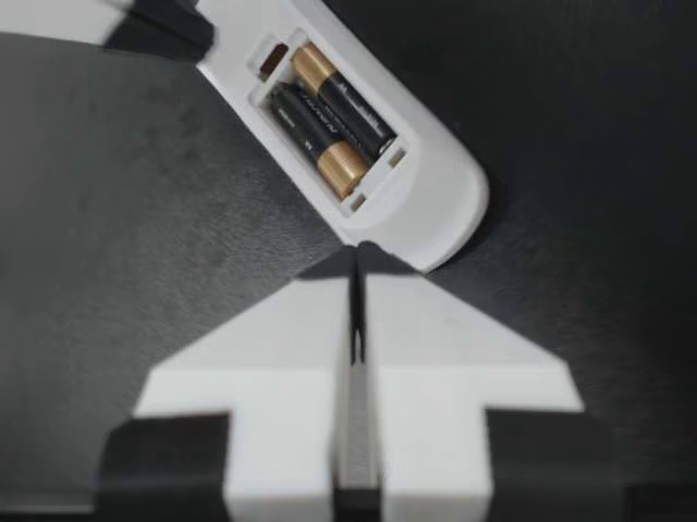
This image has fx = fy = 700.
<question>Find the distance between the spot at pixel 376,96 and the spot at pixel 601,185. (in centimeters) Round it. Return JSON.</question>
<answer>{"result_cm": 8}</answer>
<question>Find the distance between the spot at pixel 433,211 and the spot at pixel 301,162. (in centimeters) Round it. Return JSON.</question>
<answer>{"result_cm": 5}</answer>
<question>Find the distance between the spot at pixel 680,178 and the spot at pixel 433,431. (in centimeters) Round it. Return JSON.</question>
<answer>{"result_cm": 17}</answer>
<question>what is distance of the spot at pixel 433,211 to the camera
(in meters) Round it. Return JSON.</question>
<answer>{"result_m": 0.22}</answer>
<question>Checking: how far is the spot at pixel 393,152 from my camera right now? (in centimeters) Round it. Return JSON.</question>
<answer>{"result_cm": 22}</answer>
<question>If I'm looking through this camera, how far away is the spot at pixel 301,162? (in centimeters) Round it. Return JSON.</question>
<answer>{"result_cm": 24}</answer>
